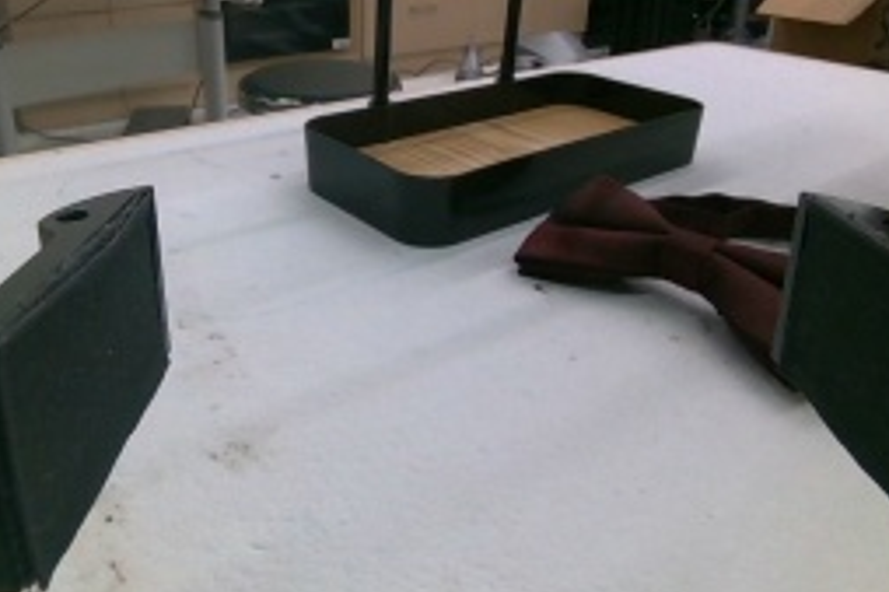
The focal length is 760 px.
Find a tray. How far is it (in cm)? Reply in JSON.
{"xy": [418, 183], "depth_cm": 29.4}
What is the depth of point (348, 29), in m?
3.081
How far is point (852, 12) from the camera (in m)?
2.013
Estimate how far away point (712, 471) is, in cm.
19.1
